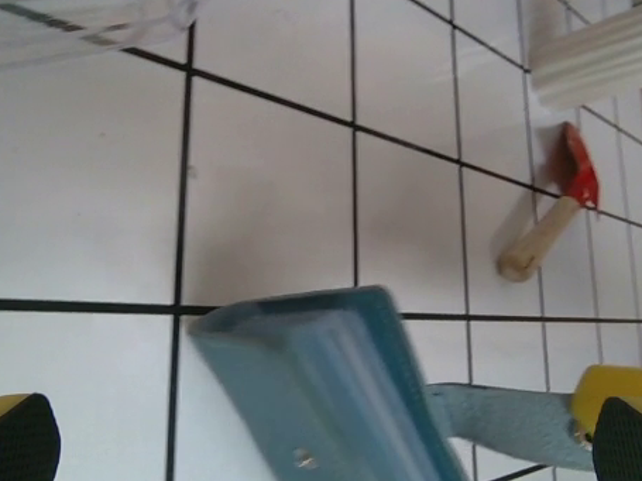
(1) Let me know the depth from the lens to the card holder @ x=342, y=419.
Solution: It's roughly 7.2 inches from the lens.
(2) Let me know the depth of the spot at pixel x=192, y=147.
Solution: It's roughly 9.0 inches from the lens.
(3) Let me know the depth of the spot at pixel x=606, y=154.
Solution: It's roughly 21.6 inches from the lens.
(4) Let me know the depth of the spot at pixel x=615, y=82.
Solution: It's roughly 16.3 inches from the lens.
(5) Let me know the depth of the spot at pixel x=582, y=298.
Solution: It's roughly 18.4 inches from the lens.
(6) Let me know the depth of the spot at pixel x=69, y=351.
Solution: It's roughly 7.4 inches from the lens.
